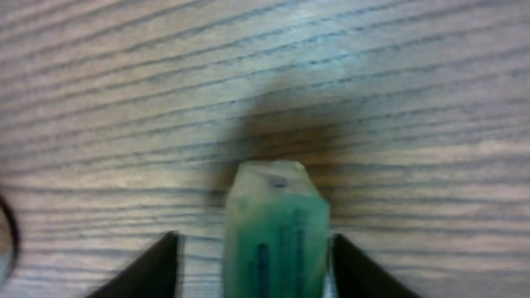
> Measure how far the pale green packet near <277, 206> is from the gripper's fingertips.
My estimate: 3.1 centimeters.
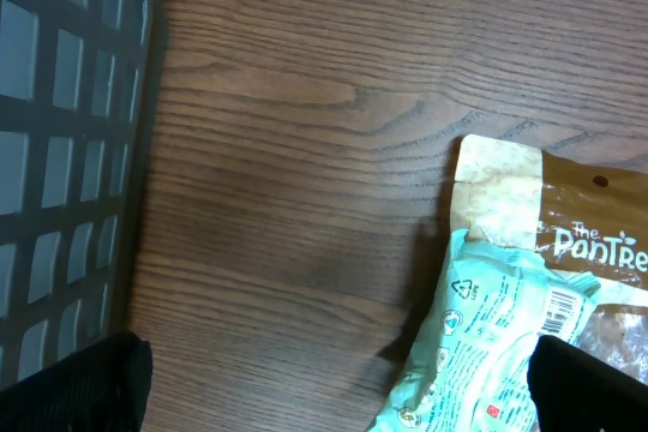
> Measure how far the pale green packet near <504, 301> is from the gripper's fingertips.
My estimate: 11.8 centimeters.
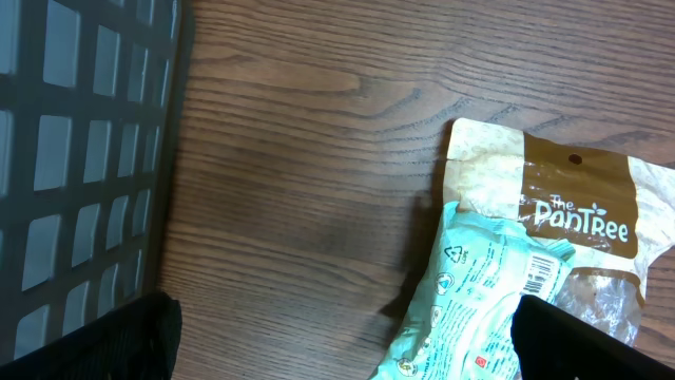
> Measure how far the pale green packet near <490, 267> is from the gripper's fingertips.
My estimate: 11.8 centimeters.
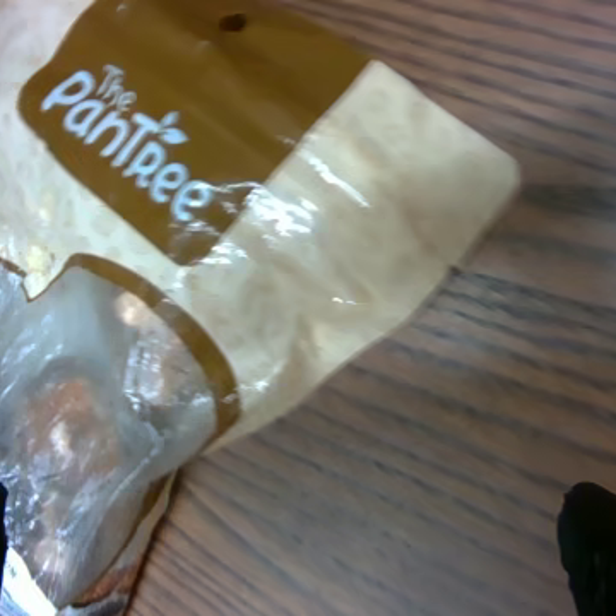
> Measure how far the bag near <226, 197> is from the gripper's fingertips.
My estimate: 6.8 centimeters.
